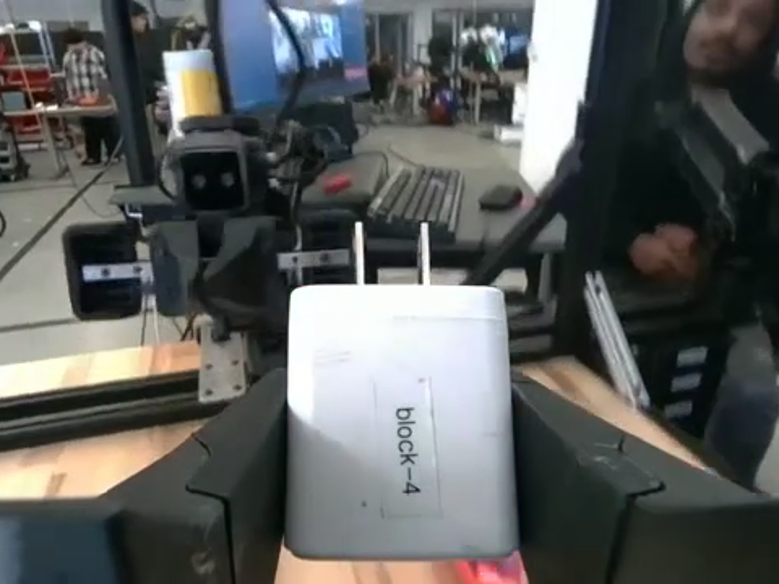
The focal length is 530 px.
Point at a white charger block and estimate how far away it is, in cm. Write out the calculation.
Location: (400, 422)
Opposite edges: (289, 422), (512, 422)
Apparent size = 512 - 289 = 223 px
Physical size: about 3.7 cm
Distance from the camera = focal length * physical size / apparent size = 530 * 3.7 / 223 = 8.8 cm
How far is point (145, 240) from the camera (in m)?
0.34
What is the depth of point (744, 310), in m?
0.68
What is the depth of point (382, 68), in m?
4.50
